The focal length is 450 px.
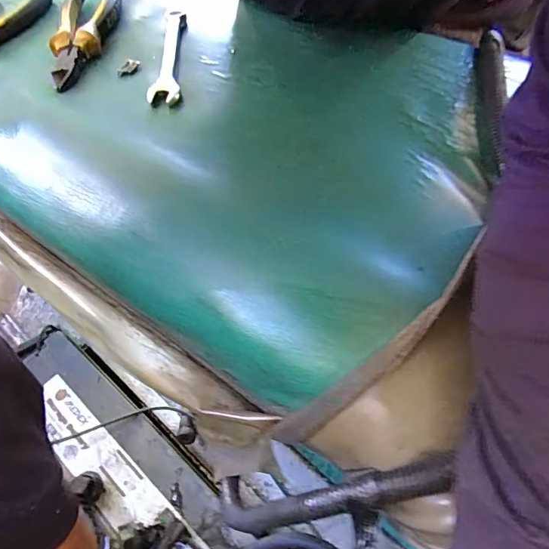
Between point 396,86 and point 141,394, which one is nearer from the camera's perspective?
point 396,86

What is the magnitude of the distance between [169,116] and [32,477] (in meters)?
0.282

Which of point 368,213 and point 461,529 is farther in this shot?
point 368,213

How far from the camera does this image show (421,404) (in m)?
0.233

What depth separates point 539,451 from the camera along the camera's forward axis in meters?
0.176

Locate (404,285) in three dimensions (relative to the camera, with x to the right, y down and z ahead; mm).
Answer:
(75, 7, 264)

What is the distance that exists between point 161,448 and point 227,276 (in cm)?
30.2

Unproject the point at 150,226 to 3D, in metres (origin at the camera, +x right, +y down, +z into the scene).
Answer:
(-0.082, -0.032, 0.299)

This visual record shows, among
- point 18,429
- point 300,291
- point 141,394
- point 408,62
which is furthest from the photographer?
point 141,394

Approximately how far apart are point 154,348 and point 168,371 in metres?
0.023

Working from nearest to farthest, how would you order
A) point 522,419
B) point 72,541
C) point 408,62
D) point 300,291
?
point 522,419, point 300,291, point 72,541, point 408,62

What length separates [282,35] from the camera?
41.3cm

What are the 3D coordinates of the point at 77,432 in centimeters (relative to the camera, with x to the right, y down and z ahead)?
(-22.2, 17.8, 49.8)

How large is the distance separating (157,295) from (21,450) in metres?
0.140

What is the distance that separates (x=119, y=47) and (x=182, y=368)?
312mm

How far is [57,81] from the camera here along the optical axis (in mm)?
389

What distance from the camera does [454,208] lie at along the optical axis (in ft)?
0.978

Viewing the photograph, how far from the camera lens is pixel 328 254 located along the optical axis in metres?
0.276

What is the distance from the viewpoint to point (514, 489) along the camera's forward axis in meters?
0.175

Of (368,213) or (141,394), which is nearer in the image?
(368,213)

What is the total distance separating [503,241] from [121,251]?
9.16 inches

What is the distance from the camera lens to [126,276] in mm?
297

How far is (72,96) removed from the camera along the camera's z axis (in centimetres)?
39.1
